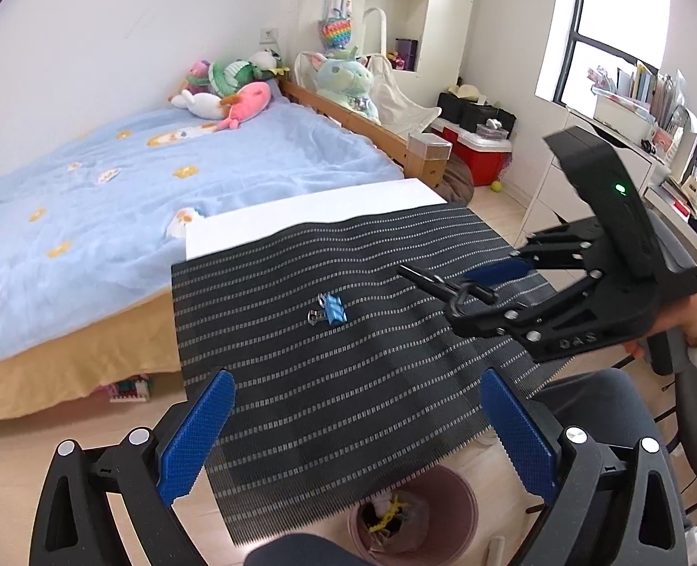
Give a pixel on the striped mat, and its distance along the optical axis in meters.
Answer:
(354, 349), 0.260 meters

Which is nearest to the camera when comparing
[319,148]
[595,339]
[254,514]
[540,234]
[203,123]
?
[595,339]

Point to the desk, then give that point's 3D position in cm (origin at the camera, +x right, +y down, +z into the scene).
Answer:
(304, 205), at (-6.2, -11.0, 42.0)

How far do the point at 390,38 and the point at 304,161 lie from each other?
1.231m

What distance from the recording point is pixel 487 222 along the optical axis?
1.344 meters

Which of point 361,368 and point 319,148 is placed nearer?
point 361,368

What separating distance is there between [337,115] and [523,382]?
2.734 ft

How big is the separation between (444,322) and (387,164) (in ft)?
1.353

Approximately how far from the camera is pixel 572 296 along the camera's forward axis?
0.144 m

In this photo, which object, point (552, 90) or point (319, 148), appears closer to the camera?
point (319, 148)

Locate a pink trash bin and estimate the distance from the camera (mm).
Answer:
(458,502), 414 mm

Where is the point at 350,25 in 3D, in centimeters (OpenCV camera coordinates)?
(-0.4, -111.2, 96.8)

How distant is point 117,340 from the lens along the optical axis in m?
0.440

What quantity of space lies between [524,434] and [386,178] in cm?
53.4

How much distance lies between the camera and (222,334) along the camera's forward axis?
10.31 inches

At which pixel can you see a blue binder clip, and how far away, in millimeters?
[331, 310], 278 millimeters

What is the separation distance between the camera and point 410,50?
49.11 inches

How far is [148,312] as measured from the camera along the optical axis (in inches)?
17.26

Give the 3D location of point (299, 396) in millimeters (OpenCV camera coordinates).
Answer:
(-39, 89, 227)

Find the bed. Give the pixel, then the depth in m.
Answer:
(106, 190), 0.592 m

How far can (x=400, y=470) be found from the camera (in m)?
0.189

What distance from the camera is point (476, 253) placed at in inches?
14.47
